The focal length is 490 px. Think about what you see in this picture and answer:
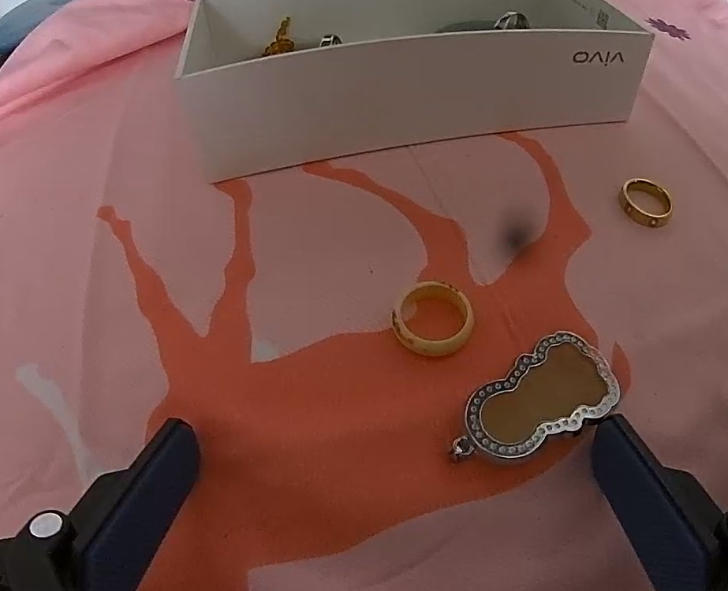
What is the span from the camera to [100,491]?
3.15 inches

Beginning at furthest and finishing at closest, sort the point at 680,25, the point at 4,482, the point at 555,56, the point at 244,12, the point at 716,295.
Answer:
the point at 680,25 > the point at 244,12 > the point at 555,56 > the point at 716,295 > the point at 4,482

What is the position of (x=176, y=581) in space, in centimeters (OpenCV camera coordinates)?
(-4.6, 6.8, 9.5)

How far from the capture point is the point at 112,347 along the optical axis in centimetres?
13.5

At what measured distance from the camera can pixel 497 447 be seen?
0.106 m

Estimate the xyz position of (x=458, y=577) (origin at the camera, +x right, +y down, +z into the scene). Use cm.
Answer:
(2.0, 6.3, 9.4)

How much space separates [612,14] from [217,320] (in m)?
0.205

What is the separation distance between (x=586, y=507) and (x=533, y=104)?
147mm

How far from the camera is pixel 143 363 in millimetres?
131

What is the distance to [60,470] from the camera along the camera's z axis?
0.111 m

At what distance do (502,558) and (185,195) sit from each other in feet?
0.516

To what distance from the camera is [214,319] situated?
0.139 m

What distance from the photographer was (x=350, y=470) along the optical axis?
0.364 feet

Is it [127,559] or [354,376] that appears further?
[354,376]

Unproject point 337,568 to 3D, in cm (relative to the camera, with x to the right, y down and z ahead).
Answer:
(-0.7, 6.1, 9.7)

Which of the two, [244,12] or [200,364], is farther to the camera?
[244,12]

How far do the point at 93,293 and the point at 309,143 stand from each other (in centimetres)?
9.3

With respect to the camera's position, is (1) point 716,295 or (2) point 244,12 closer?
(1) point 716,295

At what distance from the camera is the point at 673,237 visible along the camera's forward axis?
14.7cm

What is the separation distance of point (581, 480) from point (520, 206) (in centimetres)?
9.4

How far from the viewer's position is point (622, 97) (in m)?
0.175

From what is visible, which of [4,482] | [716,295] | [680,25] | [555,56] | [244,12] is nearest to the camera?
[4,482]
